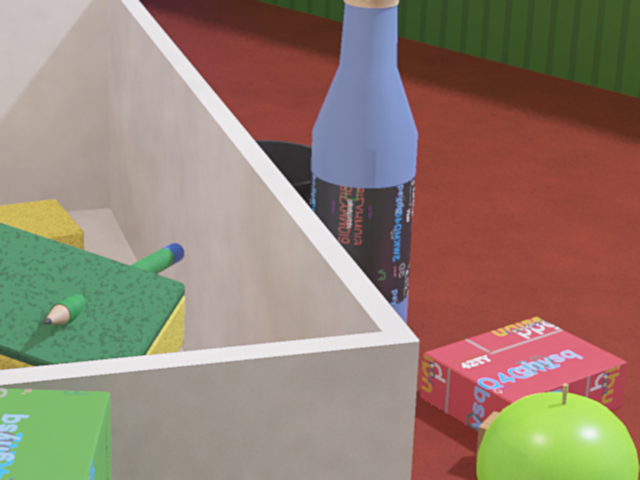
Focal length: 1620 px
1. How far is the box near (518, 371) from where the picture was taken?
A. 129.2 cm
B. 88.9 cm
B.
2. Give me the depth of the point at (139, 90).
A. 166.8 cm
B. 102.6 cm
B.
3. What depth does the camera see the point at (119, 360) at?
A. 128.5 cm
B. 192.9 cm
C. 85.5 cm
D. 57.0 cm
D.
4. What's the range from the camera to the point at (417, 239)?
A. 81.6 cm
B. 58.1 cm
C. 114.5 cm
C.
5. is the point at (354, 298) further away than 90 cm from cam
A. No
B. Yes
A.
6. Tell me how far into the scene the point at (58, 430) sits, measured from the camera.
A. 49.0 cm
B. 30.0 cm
A.
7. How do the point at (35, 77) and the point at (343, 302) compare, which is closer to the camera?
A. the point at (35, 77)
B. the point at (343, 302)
B.
